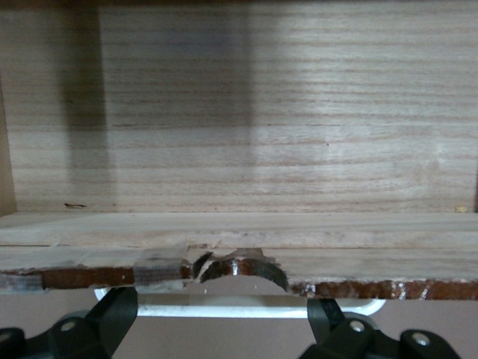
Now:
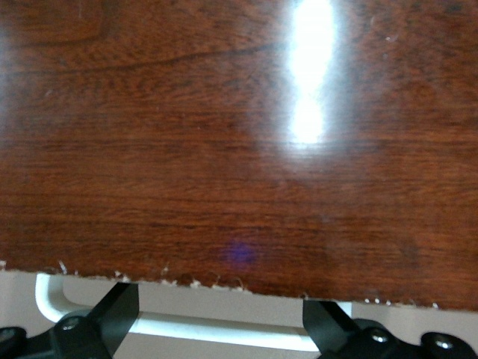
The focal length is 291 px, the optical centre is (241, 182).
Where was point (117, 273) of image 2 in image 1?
moved
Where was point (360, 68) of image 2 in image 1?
out of view
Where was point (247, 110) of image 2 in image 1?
out of view
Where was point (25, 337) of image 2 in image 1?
on the gripper
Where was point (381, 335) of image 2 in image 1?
on the gripper
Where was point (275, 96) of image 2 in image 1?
out of view
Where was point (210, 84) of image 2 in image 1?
out of view
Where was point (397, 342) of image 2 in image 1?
on the gripper
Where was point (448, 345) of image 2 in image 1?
on the gripper
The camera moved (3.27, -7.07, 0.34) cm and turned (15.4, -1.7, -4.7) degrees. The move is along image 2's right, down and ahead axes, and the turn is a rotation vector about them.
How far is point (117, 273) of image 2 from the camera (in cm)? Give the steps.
Same point in image 1: it moved, so can't triangulate
Depth by eye: about 9.9 cm
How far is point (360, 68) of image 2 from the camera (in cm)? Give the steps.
Same point in image 1: out of view, so can't triangulate
Depth by eye: about 10.6 cm
